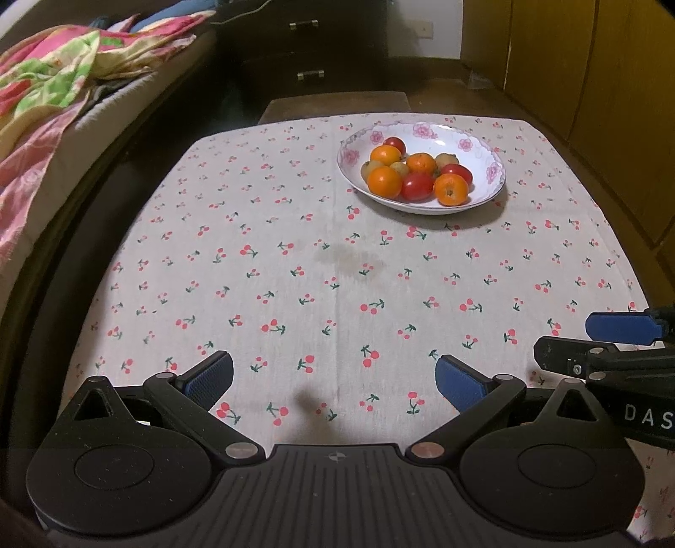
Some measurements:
### Please tell me the depth of the faint stain at column 350, row 257 as seen from the camera. It may not be in the frame, in which case answer "skip".
282 millimeters

### Hey, which is nearer the camera, point column 551, row 97 or the cherry-print cloth at column 295, row 274? It may not be in the frame, in which case answer "skip".
the cherry-print cloth at column 295, row 274

### Point to the white floral bowl, then give the depth in mm. It may not be in the frame, in which case answer "skip".
column 485, row 156, 320 millimeters

